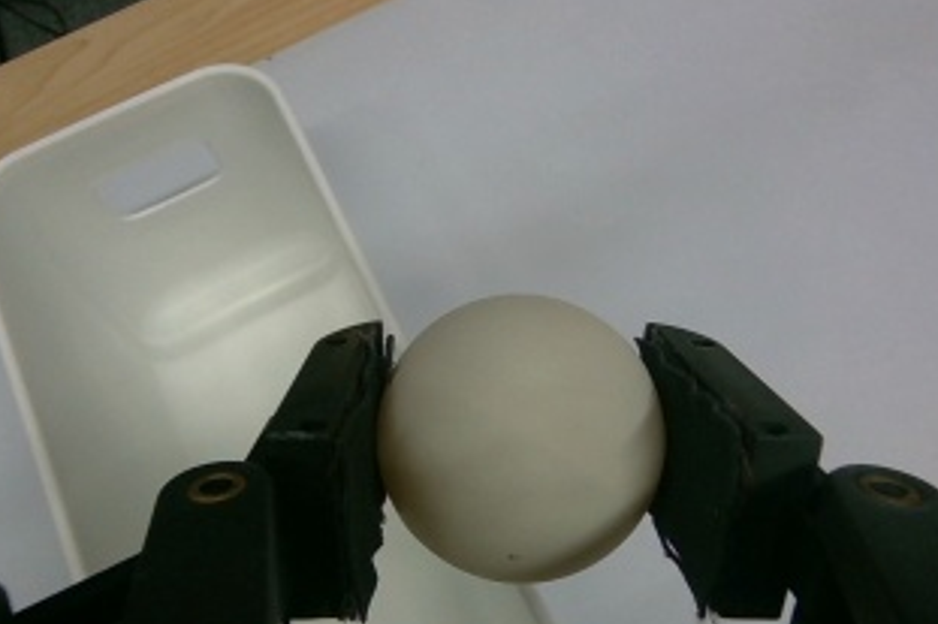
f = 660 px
Set the gripper width for the white ball: how wide is it (millimeters)? Return JSON. Answer: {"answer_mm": 39}
How far is the white ball from me, looking through this camera (millimeters)? Return JSON. Answer: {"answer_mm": 83}
